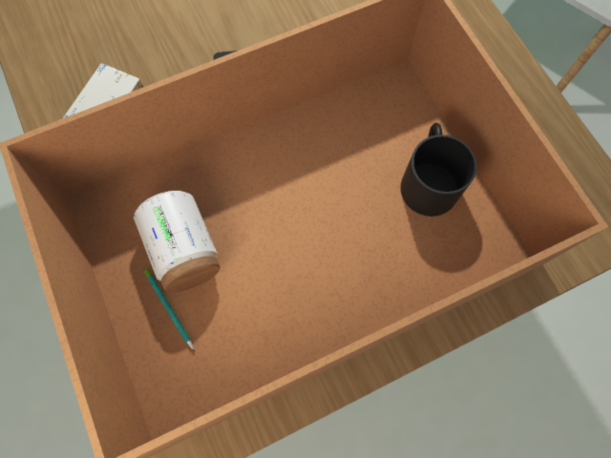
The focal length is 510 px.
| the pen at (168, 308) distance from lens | 70.8 cm |
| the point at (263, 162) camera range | 78.7 cm |
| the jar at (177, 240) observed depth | 65.7 cm |
